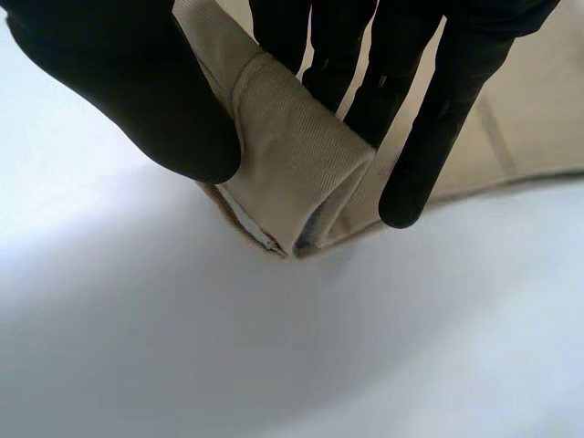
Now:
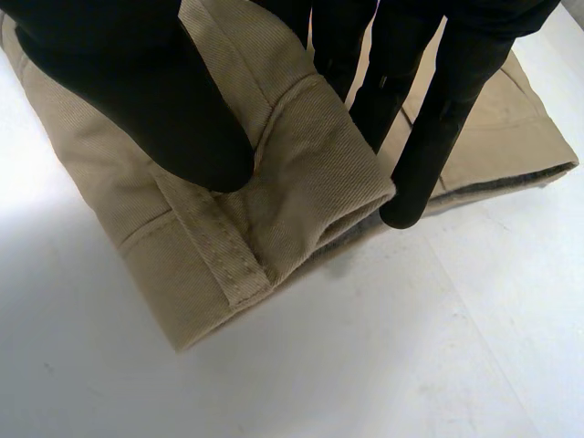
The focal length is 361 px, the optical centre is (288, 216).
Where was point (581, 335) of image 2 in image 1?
out of view
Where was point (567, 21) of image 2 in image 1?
out of view
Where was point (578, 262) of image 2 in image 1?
out of view
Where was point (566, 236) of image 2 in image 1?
out of view
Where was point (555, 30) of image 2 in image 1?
out of view
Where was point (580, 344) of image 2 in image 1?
out of view
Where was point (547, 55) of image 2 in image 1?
out of view
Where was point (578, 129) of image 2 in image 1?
out of view
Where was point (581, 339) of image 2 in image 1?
out of view
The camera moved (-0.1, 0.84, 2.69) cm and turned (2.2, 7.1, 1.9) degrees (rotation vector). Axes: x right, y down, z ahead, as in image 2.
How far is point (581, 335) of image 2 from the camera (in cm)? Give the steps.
In image 1: out of view, so can't triangulate
Depth ≈ 21.5 cm
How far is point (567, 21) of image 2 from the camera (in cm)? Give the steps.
In image 1: out of view, so can't triangulate
Depth ≈ 51.1 cm
